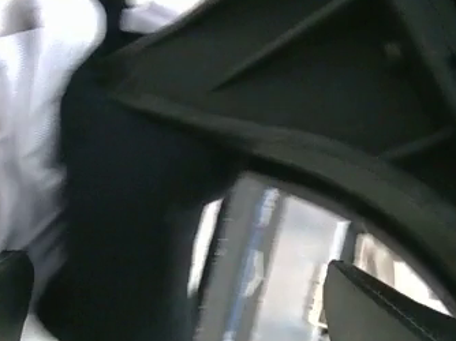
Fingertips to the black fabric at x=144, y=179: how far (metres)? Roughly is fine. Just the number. 0.03
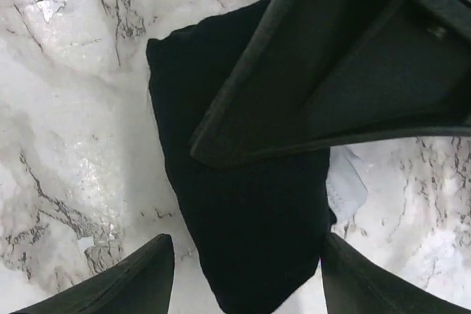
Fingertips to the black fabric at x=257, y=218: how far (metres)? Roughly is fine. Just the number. 0.01
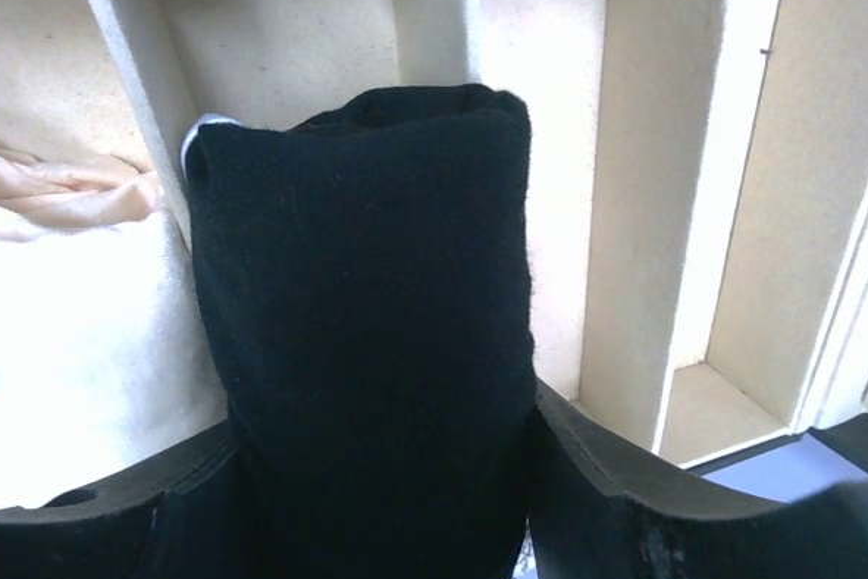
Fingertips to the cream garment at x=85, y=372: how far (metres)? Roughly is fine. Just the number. 0.07
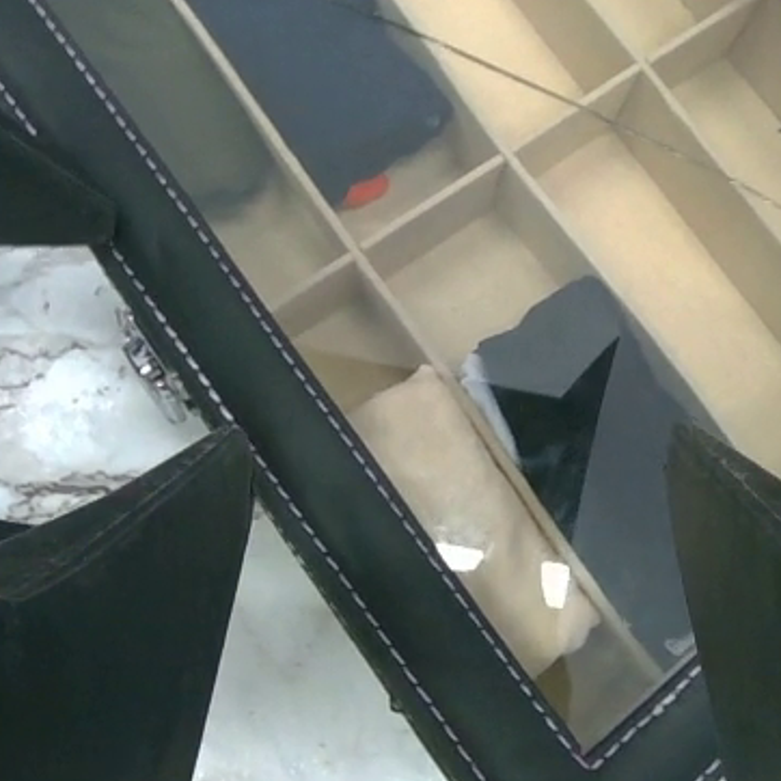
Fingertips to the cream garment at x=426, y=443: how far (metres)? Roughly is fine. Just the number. 0.10
